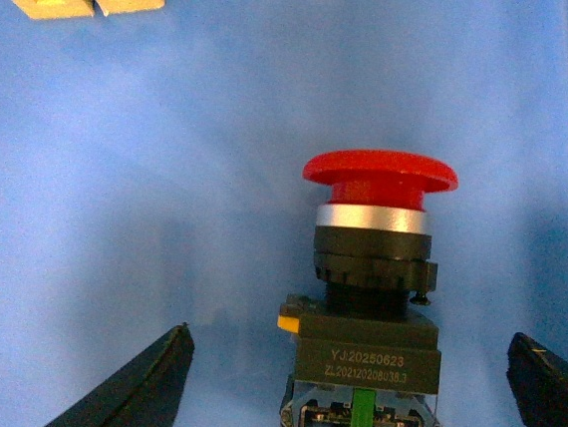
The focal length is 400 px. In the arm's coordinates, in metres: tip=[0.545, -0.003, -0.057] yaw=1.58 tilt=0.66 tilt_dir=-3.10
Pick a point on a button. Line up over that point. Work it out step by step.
Button: at (373, 319)
Going straight down, the gripper lands at: (342, 329)
Error right in the image: about 0.006 m
Error up in the image: about 0.003 m
Image right, in the arm's axes = (cos(yaw), sin(yaw)) = (cos(1.58), sin(1.58)) = (-0.009, 1.000)
Image up, in the arm's axes = (-sin(yaw), cos(yaw)) = (-1.000, -0.009)
Move = error right * image right + error up * image up = 0.006 * (-0.009, 1.000) + 0.003 * (-1.000, -0.009) = (-0.003, 0.006) m
New position = tip + move = (0.545, -0.003) + (-0.003, 0.006) = (0.542, 0.003) m
Distance to move = sqrt((-0.003)^2 + 0.006^2) = 0.007 m
Lined up before the move (within 0.02 m)? 0.007 < 0.02, so yes
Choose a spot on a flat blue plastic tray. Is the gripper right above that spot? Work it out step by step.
Flat blue plastic tray: at (138, 151)
Going straight down, the gripper lands at: (342, 329)
Error right in the image: about -0.064 m
Error up in the image: about 0.053 m
Image right, in the arm's axes = (cos(yaw), sin(yaw)) = (cos(1.58), sin(1.58)) = (-0.009, 1.000)
Image up, in the arm's axes = (-sin(yaw), cos(yaw)) = (-1.000, -0.009)
Move = error right * image right + error up * image up = -0.064 * (-0.009, 1.000) + 0.053 * (-1.000, -0.009) = (-0.052, -0.064) m
New position = tip + move = (0.545, -0.003) + (-0.052, -0.064) = (0.493, -0.067) m
Distance to move = sqrt((-0.052)^2 + (-0.064)^2) = 0.082 m
Lined up (within 0.02 m)? 0.082 >= 0.02, so no
